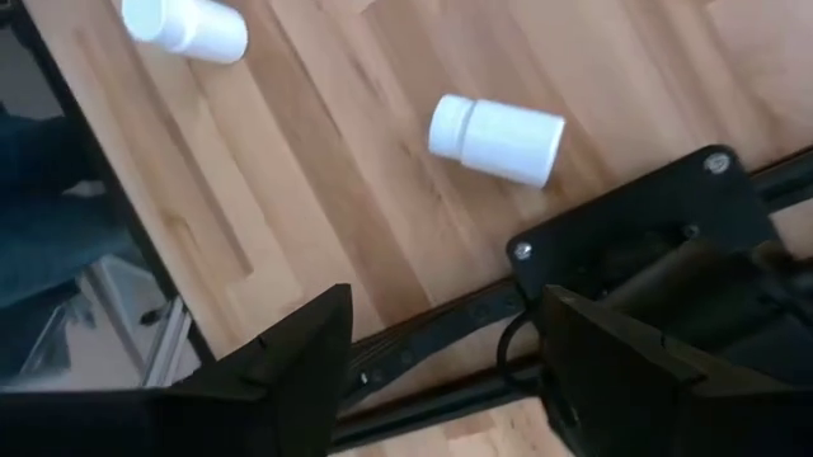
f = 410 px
Query: Estimate the distance between the fingertips and the bottle @ <501, 137>. (in metres)
Result: 0.136
